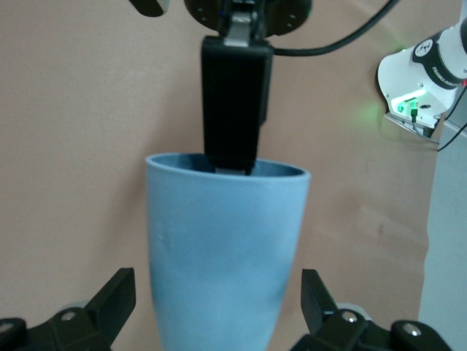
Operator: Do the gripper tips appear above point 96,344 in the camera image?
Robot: yes
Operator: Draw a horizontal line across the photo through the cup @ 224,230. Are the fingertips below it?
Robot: yes
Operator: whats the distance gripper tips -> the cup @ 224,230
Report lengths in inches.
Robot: approx 2.6 in
